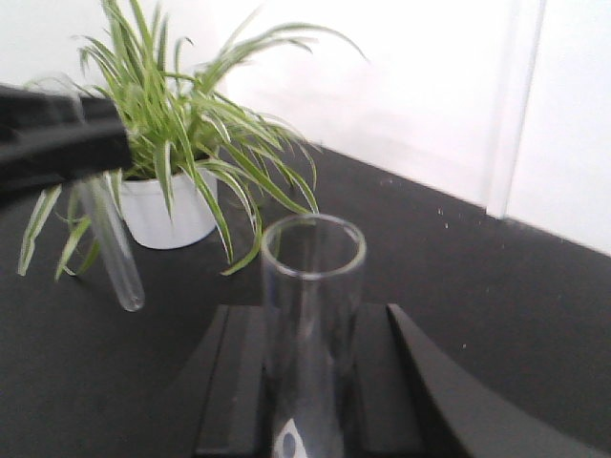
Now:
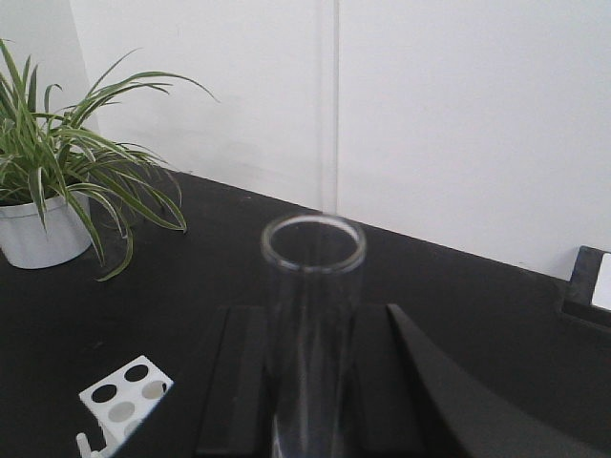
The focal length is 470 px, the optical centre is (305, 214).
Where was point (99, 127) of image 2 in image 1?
[228, 87]
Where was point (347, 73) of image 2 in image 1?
[557, 27]
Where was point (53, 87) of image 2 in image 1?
[184, 41]
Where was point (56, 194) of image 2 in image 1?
[183, 172]
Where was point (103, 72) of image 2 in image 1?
[239, 23]
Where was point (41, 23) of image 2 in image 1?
out of view
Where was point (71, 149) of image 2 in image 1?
[201, 118]
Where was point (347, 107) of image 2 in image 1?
[549, 73]
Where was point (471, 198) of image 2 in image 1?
out of view
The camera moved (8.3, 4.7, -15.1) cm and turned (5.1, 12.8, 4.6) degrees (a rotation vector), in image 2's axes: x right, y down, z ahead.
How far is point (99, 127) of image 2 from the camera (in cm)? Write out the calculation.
Same point in image 1: (228, 87)
Lens distortion: small
With the camera's turn undone = (228, 87) rotated by (-5.1, -12.8, -4.6) degrees = (108, 135)
Shift in x = 108 - 99 = 9 px, too small to triangulate
Depth ~ 128.1 cm
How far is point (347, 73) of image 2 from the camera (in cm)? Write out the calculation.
Same point in image 1: (557, 27)
Lens distortion: small
With the camera's turn undone = (557, 27) rotated by (-5.1, -12.8, -4.6) degrees = (417, 74)
Shift in x = 417 - 347 = 70 px
Pixels from centre = 417 - 305 = 112 px
Depth = (focal length * move right - pixels from centre * move ahead) / shift = (470 * 8.3 - 112 * (-15.1)) / 70 = (3901 - (-1691.2)) / 70 = 5592.2 / 70 = 79.9 cm
